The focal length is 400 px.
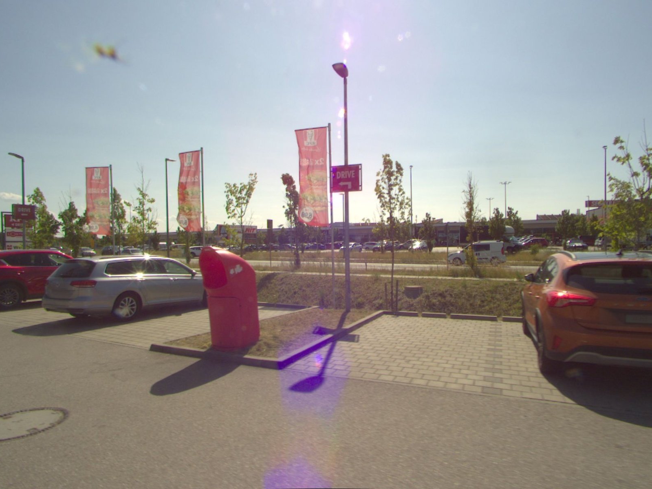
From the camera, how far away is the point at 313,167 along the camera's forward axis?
16757mm

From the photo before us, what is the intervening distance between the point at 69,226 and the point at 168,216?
5672mm

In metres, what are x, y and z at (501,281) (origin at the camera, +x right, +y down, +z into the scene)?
(7.37, 1.49, 16.80)

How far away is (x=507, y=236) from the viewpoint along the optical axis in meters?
46.8

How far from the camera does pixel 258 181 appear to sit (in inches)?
703

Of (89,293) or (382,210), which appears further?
(382,210)

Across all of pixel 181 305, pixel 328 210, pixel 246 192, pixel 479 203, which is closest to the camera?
pixel 181 305

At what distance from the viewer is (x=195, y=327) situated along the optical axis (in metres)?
8.24

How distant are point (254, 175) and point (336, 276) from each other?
20.6 feet

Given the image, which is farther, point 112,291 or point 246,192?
point 246,192

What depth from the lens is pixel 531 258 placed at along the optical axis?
1493 inches

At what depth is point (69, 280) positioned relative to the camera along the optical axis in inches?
332

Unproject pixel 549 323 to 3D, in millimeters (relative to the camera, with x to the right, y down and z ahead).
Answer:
(2612, 885, 4670)

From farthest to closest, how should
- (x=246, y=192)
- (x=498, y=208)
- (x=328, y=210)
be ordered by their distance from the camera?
(x=498, y=208), (x=246, y=192), (x=328, y=210)

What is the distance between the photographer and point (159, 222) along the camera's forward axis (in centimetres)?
2212

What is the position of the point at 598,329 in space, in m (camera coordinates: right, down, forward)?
(2.93, 0.87, 4.31)

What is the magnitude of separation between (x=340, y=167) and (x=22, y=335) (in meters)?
7.64

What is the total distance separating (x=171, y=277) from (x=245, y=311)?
16.5 feet

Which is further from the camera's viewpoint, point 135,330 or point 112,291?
point 112,291

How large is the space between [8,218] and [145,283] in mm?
34126

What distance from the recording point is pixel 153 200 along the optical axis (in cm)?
2170

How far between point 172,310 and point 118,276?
2149mm

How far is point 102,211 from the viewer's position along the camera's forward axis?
24.0m
